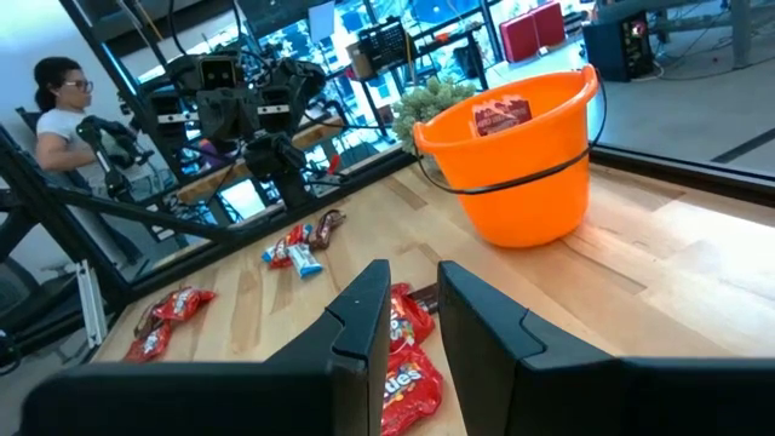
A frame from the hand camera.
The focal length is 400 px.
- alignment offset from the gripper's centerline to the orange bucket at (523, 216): 11.3 cm to the right, 6.9 cm down
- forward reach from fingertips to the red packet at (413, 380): 13.6 cm
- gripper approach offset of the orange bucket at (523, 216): 23.7 cm
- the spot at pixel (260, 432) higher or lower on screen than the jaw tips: lower
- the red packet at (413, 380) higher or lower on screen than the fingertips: lower
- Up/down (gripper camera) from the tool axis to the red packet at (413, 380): down
